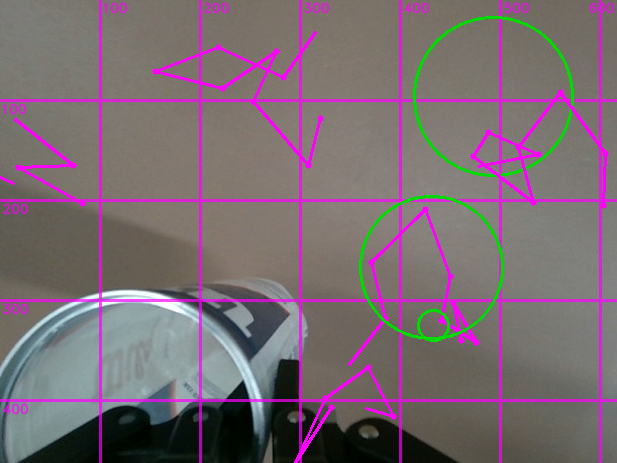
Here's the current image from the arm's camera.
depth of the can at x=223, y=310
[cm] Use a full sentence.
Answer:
The camera is separated from the can at x=223, y=310 by 15.0 cm.
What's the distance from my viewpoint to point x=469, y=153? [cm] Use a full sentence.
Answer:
Seen from the camera, point x=469, y=153 lies at a depth of 45.2 cm.
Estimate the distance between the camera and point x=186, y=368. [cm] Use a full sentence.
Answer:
The distance between the lens and point x=186, y=368 is 22.5 cm.
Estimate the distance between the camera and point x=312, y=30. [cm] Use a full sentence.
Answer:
Seen from the camera, point x=312, y=30 lies at a depth of 39.5 cm.
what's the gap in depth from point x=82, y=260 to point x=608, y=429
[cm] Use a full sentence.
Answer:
In this image, point x=608, y=429 is behind point x=82, y=260 by roughly 18.3 cm.
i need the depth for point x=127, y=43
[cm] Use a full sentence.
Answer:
By my estimate, point x=127, y=43 is 36.4 cm from the camera.
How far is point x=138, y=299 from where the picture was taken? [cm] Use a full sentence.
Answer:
The scene depth at point x=138, y=299 is 13.8 cm.
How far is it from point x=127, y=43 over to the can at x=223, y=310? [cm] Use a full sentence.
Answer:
The straight-line distance between point x=127, y=43 and the can at x=223, y=310 is 30.9 cm.
